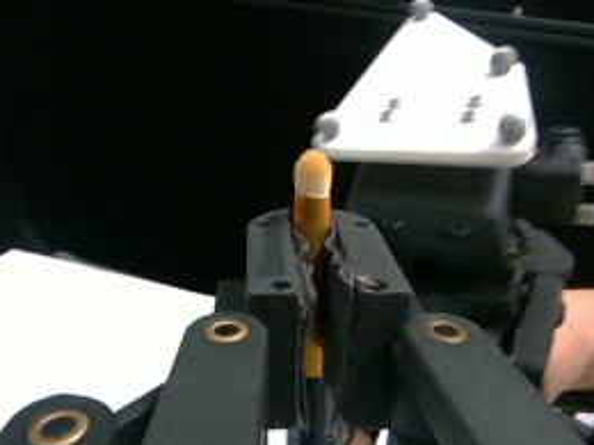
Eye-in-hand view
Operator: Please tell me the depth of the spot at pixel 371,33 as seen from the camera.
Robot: 41.8 inches.
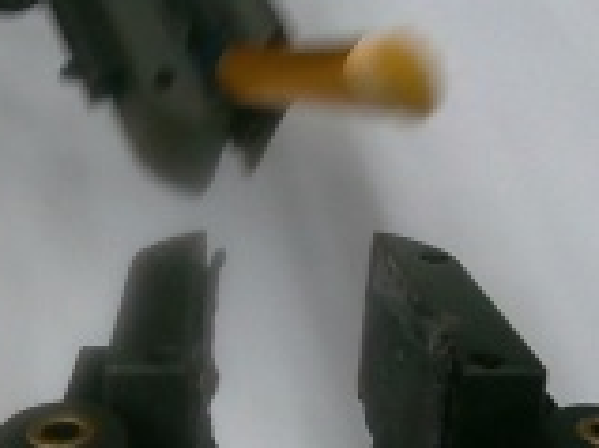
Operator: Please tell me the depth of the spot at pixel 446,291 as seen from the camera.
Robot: 3.5 inches.
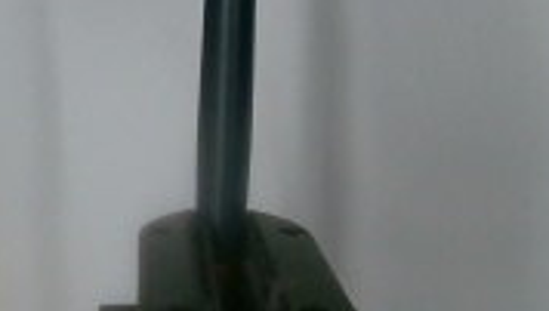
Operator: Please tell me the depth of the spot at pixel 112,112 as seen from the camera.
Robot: 8.0 inches.
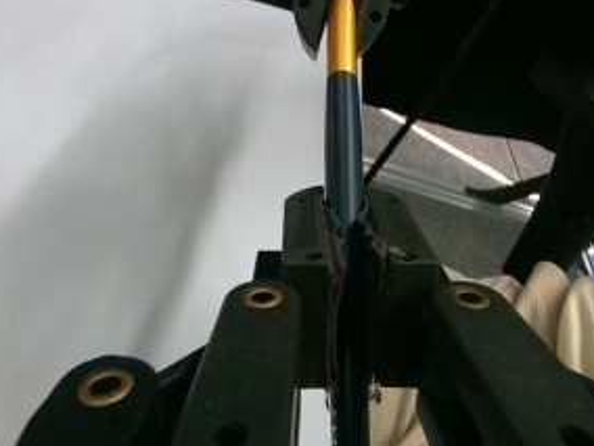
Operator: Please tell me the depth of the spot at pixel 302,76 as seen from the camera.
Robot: 15.3 inches.
